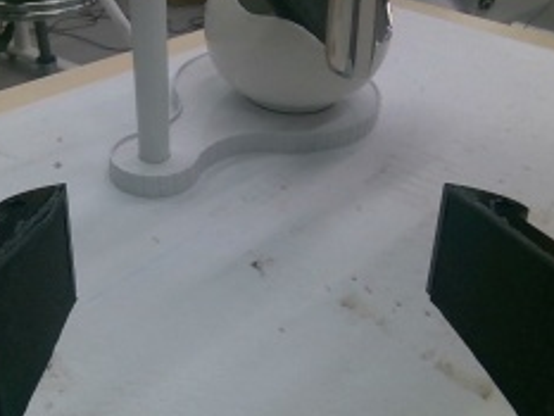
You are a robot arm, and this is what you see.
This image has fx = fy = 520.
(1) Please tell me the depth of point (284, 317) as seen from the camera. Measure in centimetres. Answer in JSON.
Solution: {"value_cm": 25.3}
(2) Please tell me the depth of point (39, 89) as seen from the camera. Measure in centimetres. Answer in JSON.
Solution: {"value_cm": 43.3}
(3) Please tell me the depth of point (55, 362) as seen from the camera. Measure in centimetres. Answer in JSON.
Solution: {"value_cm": 21.4}
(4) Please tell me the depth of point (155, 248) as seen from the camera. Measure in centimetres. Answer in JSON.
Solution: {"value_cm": 27.9}
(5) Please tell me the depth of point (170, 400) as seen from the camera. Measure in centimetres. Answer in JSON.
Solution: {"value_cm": 20.9}
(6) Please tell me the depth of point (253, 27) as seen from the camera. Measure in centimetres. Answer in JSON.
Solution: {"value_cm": 33.0}
